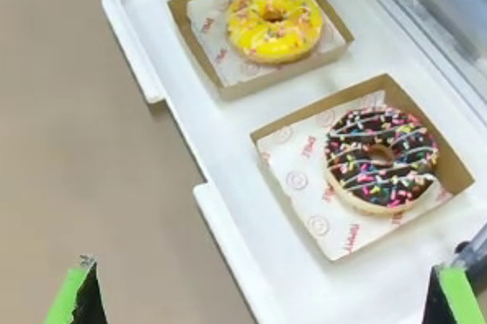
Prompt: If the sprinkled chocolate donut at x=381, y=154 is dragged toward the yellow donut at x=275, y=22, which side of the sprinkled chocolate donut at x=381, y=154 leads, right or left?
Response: Left

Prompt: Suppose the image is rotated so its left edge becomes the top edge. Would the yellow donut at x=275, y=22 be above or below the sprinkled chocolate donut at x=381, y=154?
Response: Above

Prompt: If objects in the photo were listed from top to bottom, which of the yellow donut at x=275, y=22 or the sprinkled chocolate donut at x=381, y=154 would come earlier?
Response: The yellow donut

